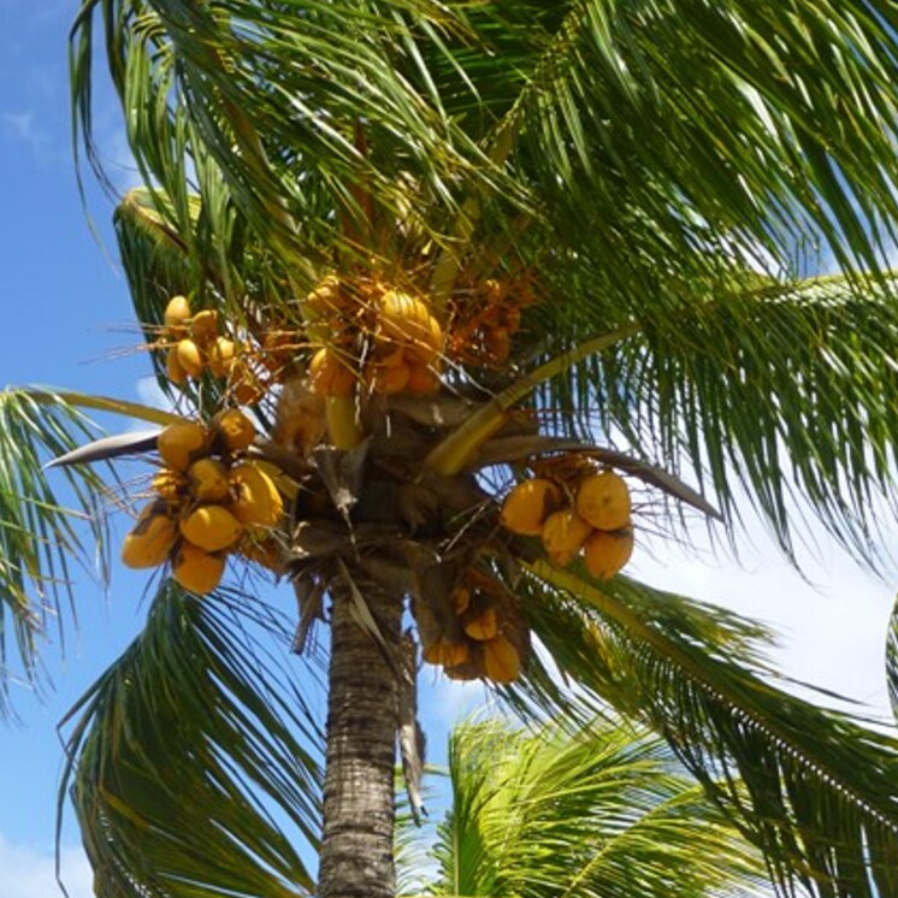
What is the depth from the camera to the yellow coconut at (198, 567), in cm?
563.3
